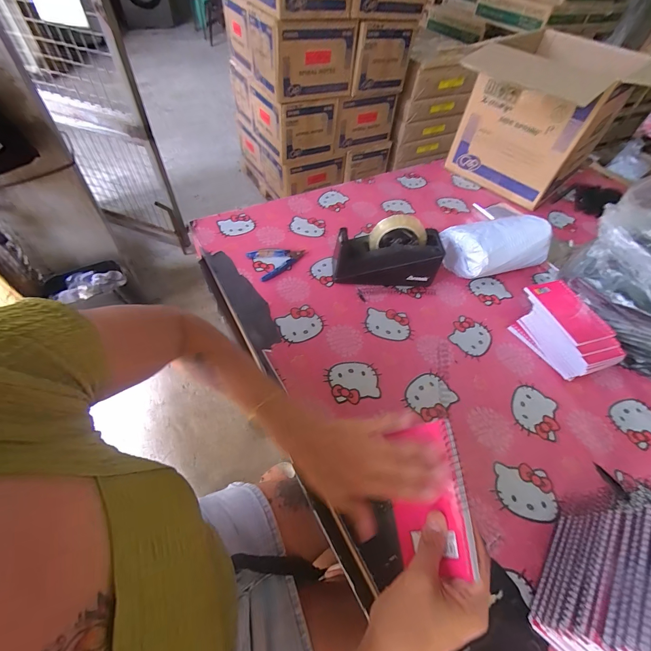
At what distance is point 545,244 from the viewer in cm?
65.9

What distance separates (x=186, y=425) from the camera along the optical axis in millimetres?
1356

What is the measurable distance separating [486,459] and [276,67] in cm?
201.6

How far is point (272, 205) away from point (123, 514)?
71.9 cm

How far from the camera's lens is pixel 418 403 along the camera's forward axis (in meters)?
0.51

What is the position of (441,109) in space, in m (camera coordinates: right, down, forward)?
(0.798, -1.488, 2.219)

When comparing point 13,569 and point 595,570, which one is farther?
point 595,570

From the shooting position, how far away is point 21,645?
15.0 cm

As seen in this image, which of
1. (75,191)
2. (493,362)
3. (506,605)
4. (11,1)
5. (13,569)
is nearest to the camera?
(13,569)

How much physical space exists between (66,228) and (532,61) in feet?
5.49

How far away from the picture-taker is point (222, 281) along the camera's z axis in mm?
649

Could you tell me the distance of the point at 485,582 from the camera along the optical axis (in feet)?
0.85

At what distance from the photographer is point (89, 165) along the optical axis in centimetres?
182.2

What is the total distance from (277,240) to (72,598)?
0.64 m

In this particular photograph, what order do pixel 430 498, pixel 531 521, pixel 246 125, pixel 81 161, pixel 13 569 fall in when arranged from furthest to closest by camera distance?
pixel 246 125 → pixel 81 161 → pixel 531 521 → pixel 430 498 → pixel 13 569

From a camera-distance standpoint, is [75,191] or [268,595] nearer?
[268,595]

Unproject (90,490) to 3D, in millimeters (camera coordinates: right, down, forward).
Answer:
(-152, 107, 208)

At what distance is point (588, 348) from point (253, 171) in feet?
8.09

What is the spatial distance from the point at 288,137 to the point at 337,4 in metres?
0.61

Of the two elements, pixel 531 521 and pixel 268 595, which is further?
pixel 268 595

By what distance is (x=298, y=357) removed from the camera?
21.36 inches

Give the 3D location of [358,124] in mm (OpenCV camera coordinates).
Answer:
(207, -1263, 2023)

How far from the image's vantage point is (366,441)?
0.35 meters
